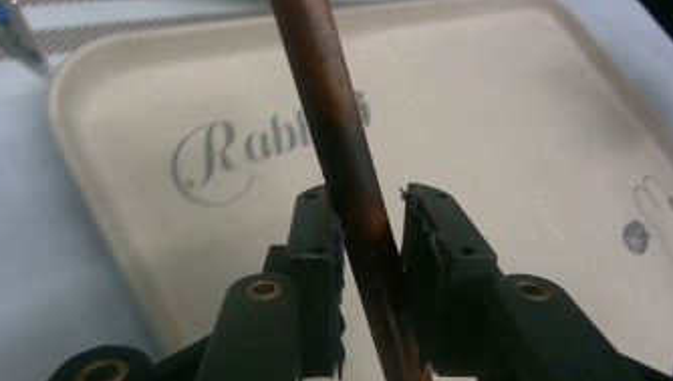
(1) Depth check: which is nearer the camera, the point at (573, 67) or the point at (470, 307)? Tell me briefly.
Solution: the point at (470, 307)
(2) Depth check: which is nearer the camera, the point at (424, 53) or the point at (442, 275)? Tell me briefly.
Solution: the point at (442, 275)
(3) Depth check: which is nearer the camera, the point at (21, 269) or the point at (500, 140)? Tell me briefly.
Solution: the point at (21, 269)
